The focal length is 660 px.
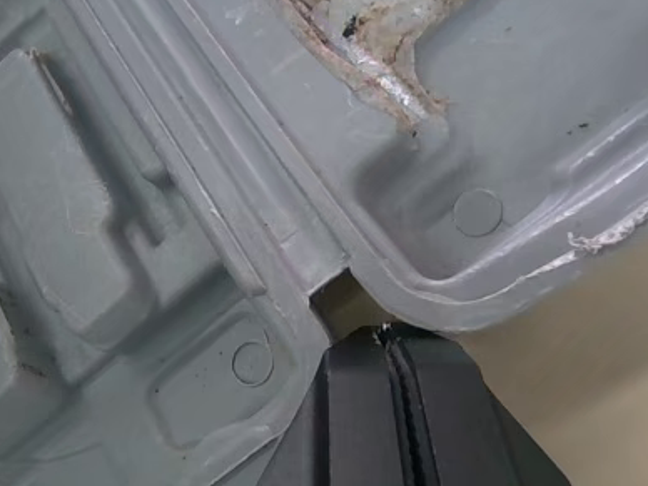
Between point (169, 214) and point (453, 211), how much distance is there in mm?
50

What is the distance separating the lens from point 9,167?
0.126 meters

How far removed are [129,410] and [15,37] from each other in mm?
88

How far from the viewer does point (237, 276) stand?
0.101 metres

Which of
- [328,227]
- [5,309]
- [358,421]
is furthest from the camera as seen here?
[5,309]

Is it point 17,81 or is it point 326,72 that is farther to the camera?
point 17,81

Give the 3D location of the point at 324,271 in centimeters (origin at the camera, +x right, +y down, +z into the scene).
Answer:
(0.0, 0.4, 9.6)

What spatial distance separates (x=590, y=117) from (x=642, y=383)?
0.045 m

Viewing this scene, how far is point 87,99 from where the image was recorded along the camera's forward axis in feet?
0.434

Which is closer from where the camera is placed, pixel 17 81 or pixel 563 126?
pixel 563 126

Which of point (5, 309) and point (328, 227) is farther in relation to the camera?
point (5, 309)

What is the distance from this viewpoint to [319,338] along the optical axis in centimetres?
9.3

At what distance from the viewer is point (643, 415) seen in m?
0.108

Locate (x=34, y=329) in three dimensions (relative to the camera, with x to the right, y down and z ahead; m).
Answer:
(-0.056, 0.017, 0.125)

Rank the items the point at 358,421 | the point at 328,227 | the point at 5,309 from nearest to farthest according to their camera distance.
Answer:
1. the point at 358,421
2. the point at 328,227
3. the point at 5,309

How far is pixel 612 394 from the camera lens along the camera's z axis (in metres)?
0.110

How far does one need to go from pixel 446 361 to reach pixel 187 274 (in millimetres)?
52

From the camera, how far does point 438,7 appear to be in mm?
116

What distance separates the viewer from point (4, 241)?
13.4 centimetres

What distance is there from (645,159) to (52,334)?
4.17 inches

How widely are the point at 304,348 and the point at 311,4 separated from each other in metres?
0.064

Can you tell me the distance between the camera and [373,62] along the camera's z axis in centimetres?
11.4

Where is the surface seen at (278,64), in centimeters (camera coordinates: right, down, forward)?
(-0.8, -2.9, 10.9)
